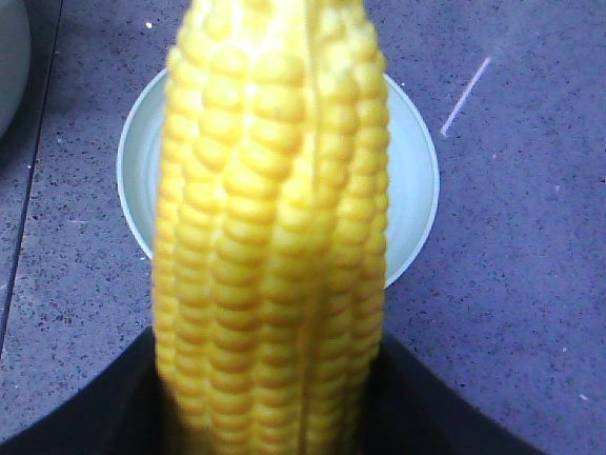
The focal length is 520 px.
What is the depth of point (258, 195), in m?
0.08
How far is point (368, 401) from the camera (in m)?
0.11
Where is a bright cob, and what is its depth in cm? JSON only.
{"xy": [270, 244], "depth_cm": 8.3}
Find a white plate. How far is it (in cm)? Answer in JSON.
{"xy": [412, 162], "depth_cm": 33.8}
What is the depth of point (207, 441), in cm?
9.5
